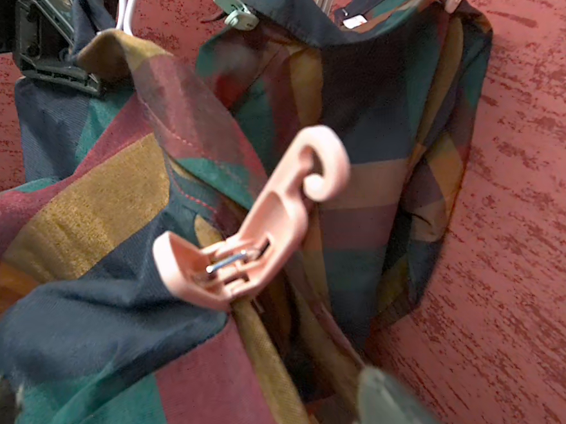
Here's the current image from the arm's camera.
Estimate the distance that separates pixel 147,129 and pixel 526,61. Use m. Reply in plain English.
It's about 0.49 meters.

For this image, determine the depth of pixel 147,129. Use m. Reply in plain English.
0.20 meters from the camera.

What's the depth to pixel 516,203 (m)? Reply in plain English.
It's roughly 0.56 meters from the lens.

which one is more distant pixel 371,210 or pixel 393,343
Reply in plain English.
Pixel 393,343 is the farther one.

